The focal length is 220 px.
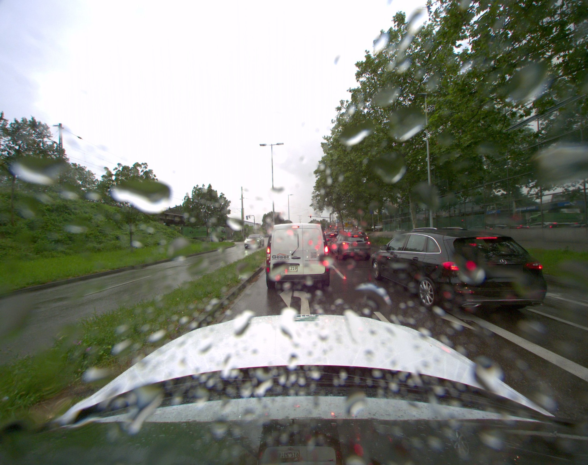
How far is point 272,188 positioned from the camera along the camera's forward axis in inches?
854

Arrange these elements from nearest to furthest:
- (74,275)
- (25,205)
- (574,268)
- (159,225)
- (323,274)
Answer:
(323,274) < (574,268) < (74,275) < (25,205) < (159,225)

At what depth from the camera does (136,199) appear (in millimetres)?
18216

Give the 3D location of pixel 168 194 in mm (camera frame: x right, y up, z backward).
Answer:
(-11580, 3220, -19612)

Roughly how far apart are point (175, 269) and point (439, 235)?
1149cm

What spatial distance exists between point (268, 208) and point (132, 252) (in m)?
17.9

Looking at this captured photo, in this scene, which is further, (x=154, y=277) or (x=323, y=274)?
(x=154, y=277)

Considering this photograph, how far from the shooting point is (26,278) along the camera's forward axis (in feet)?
27.6

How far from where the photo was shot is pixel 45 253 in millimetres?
14024

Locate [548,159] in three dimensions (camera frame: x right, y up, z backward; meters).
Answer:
(22.44, 6.34, -19.70)

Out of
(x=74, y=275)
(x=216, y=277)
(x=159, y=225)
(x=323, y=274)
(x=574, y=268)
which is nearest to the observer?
(x=323, y=274)

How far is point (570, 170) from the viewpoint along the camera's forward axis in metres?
21.3

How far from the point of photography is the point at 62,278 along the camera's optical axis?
908cm

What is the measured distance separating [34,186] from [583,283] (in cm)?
8576

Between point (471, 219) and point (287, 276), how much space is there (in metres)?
26.6

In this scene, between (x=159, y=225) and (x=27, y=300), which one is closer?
(x=27, y=300)

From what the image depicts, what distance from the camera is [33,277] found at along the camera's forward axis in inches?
334

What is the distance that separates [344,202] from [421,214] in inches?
460

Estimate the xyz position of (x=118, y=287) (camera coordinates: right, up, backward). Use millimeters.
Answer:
(-6099, -1890, -7460)

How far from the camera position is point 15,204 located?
617 inches

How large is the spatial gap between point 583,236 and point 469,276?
1884cm

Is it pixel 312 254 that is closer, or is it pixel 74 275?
pixel 312 254

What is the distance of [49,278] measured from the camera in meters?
8.80
